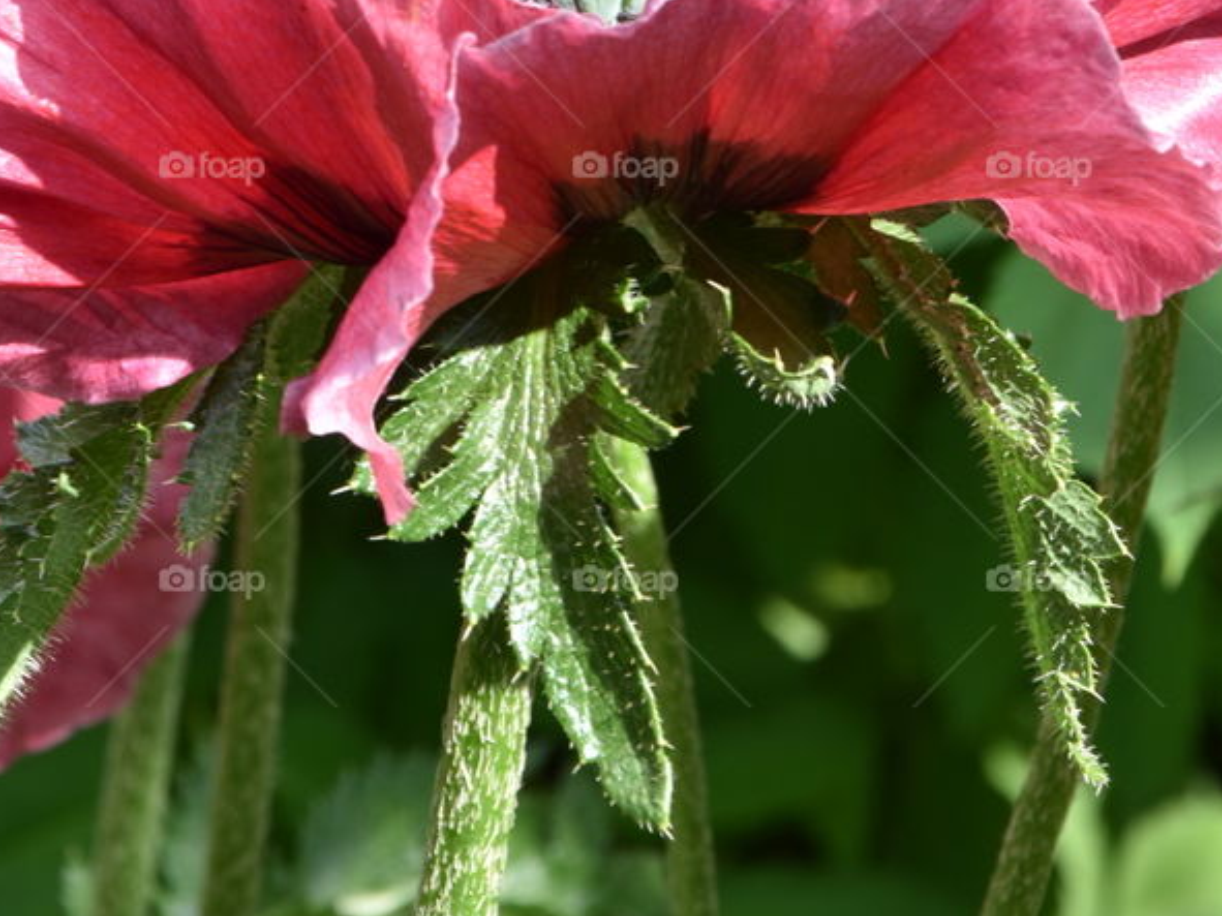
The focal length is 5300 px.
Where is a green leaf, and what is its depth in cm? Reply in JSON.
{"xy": [1020, 478], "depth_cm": 46.2}
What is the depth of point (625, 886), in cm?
71.0
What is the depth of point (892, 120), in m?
0.453
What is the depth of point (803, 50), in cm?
44.1
